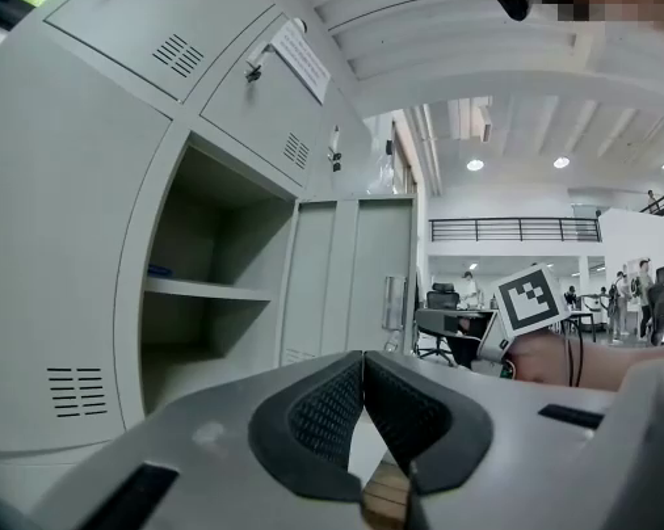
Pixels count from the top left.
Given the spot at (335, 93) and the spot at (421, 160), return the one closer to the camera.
Out of the spot at (335, 93) and the spot at (421, 160), closest to the camera is the spot at (335, 93).
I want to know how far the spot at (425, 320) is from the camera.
The range from the camera to the spot at (425, 320) is 0.26 m.
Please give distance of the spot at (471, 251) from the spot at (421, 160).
Straight-line distance, the spot at (471, 251) to the spot at (421, 160): 3.05 m.
